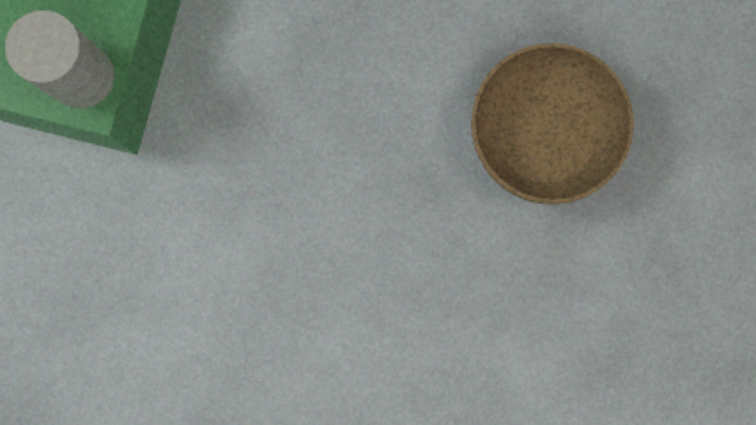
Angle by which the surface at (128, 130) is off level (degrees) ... 90
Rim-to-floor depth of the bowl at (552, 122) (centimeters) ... 2.5
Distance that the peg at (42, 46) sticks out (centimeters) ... 4.3
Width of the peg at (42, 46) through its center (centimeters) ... 3.2
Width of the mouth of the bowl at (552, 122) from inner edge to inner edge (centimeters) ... 7.7
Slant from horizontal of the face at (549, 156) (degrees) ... 0
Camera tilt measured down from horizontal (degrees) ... 81
